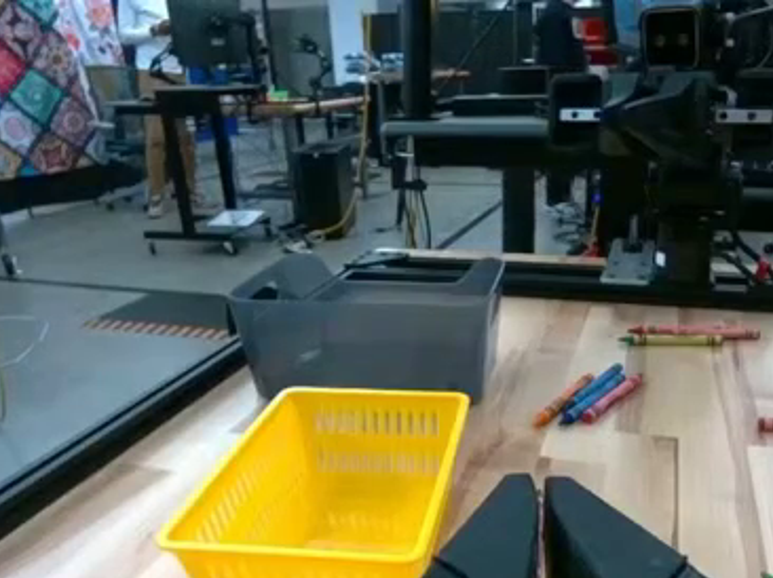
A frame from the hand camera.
Would a sideways shift to the camera's left take the gripper away from or toward the orange crayon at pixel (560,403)? away from
Which way should the orange crayon be pushed to move it toward the middle of the photo, right or left? left
